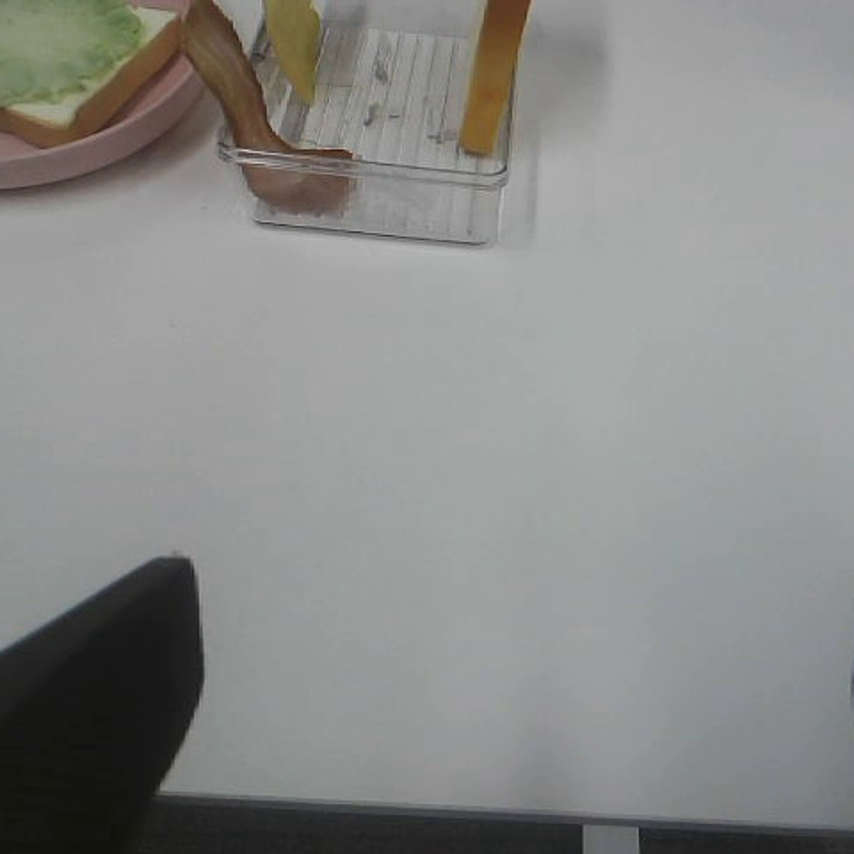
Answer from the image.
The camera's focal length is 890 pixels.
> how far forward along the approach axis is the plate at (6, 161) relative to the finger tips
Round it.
32 centimetres
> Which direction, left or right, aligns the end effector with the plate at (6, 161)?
Left
